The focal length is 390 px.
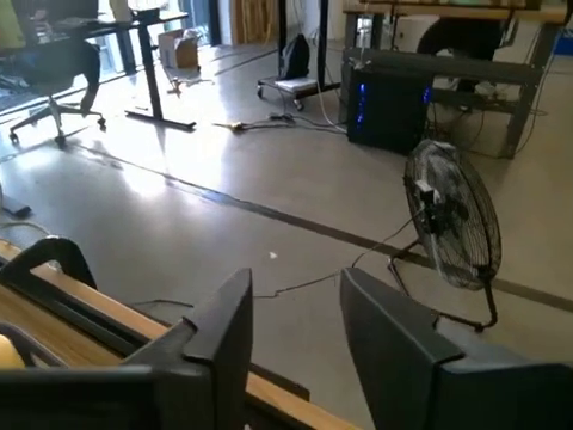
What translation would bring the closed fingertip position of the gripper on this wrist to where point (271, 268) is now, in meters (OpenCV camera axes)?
(-0.072, 0.212, 1.573)

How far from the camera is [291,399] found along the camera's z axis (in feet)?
0.955

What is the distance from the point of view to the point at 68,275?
0.416 m

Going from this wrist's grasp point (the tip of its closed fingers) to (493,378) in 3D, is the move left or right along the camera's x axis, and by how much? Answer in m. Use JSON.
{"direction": "right", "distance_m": 0.020}

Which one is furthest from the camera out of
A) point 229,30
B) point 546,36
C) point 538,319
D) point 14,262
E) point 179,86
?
point 229,30

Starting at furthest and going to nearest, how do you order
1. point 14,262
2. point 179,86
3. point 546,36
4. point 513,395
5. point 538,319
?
point 179,86 > point 546,36 > point 538,319 > point 14,262 > point 513,395

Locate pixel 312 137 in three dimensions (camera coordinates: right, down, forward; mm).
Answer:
(183, -562, 2831)

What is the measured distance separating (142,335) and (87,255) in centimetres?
161.9

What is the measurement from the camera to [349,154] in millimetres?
2615

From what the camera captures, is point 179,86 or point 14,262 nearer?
point 14,262

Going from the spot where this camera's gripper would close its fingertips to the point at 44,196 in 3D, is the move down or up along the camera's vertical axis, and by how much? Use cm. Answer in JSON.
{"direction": "up", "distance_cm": 12.6}

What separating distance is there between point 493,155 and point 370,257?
1.448m

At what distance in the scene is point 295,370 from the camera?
1.267 metres

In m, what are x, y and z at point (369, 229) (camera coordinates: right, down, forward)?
(0.403, 0.072, 1.916)

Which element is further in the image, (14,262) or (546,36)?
(546,36)

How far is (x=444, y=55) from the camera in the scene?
2552mm

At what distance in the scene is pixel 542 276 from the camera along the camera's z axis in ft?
5.468

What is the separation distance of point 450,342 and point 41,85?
2.962 m

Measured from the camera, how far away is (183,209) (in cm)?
205.2

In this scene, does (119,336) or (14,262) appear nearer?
(119,336)

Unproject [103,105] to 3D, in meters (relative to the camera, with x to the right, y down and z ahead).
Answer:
(-1.606, -0.957, 3.284)

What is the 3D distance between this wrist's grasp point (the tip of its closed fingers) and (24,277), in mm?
397

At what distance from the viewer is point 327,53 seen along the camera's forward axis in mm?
3516

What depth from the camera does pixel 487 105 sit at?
2.639 metres

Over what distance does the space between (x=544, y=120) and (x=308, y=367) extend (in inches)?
118.76

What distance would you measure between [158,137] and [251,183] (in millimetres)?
984

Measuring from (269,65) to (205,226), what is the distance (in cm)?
306.2
